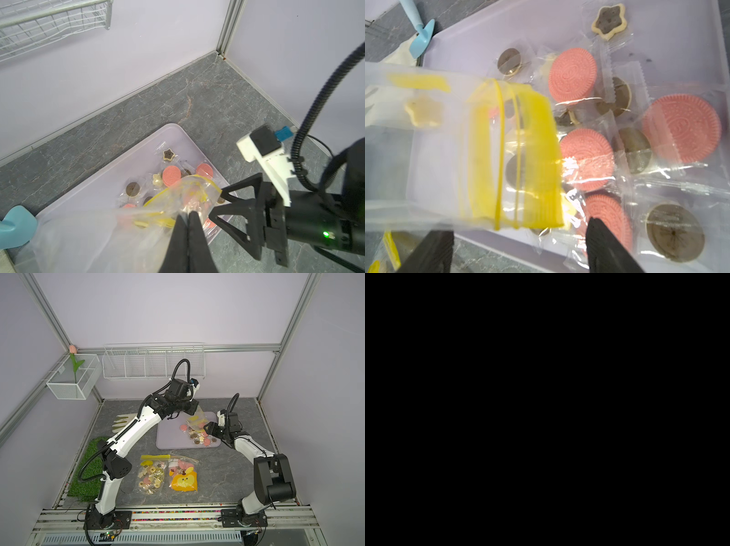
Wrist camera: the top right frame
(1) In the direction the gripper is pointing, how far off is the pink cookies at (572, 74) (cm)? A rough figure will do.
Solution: about 13 cm
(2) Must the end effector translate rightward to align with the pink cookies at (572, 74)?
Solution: yes
